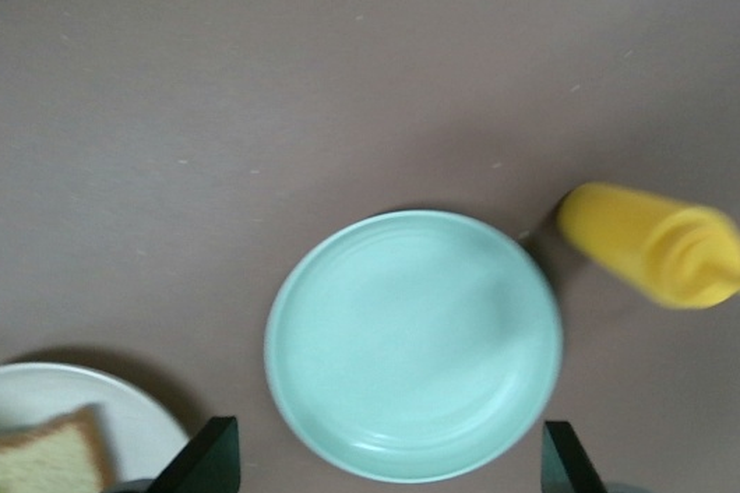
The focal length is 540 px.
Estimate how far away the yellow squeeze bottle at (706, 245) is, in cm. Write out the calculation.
True size ≈ 4.6 cm
Edge pixels: (691, 309), (715, 210)
Apparent size = √((715 - 691)² + (309 - 210)²) = 102 px
Distance = focal length × true size / apparent size = 540 × 4.6 / 102 = 24.4 cm
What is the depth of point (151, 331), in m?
0.38
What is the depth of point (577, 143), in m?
0.37
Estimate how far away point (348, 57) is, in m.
0.35
